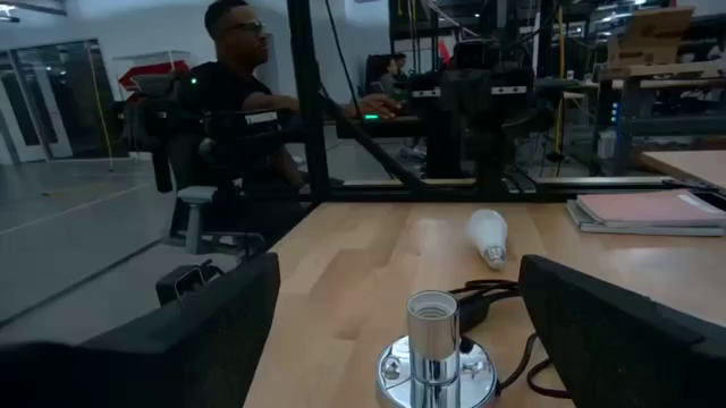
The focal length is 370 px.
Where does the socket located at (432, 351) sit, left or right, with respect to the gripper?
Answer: right
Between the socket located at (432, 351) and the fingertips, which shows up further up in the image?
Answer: the fingertips
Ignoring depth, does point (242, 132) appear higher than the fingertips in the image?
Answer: yes
